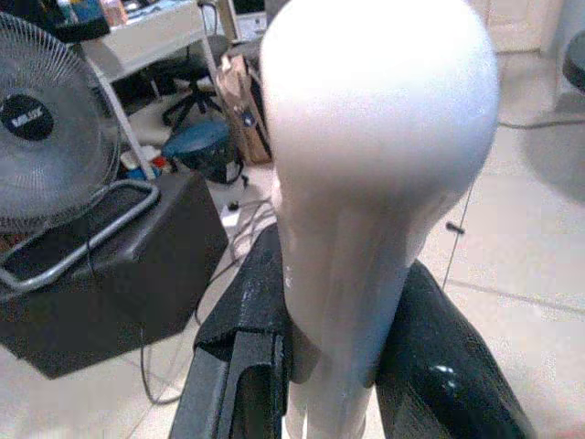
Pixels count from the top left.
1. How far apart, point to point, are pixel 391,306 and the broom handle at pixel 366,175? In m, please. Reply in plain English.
Roughly 0.023 metres in a straight line.
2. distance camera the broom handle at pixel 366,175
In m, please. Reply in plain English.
About 0.052 metres from the camera.
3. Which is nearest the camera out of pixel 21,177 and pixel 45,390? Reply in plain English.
Pixel 21,177 is nearer.
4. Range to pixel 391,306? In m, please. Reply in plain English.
It's roughly 0.061 metres from the lens.
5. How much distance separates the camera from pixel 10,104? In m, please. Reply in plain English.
It's about 0.698 metres away.
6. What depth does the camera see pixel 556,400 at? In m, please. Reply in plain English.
I'd estimate 0.696 metres.
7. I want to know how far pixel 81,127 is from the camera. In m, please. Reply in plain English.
About 0.810 metres.
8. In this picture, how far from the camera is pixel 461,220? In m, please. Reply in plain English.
Its depth is about 1.071 metres.
